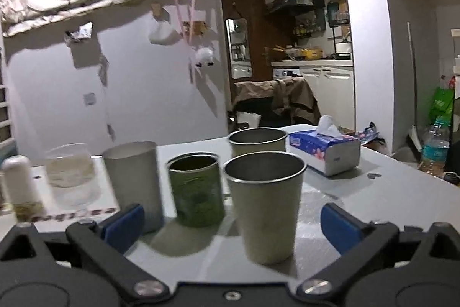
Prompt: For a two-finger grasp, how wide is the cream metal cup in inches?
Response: 2.6 in

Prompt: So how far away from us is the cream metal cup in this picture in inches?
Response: 9.8 in

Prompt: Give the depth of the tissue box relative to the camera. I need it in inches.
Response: 17.9 in

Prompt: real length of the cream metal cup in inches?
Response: 4.7 in

